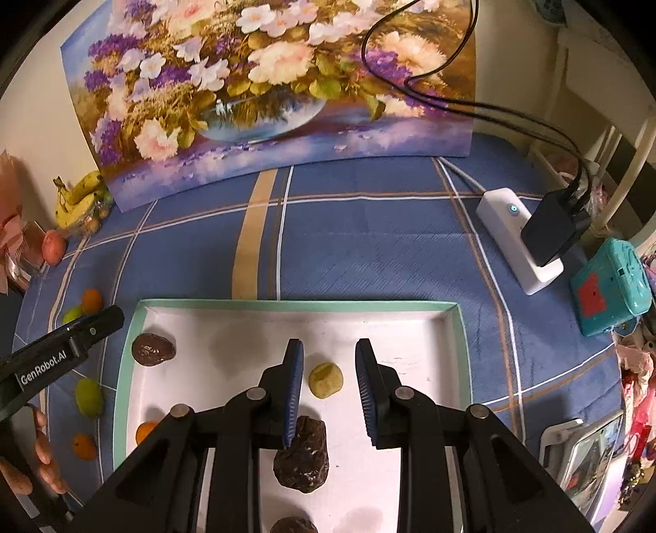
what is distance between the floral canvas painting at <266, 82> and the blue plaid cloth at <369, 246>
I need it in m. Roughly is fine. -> 0.23 m.
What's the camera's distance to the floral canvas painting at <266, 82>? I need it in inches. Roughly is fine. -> 9 in.
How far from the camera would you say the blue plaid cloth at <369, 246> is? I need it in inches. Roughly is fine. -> 9 in.
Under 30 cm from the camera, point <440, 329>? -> Yes.
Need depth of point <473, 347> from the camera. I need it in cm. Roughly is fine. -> 18 cm.
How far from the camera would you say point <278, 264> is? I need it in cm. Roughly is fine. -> 23 cm.
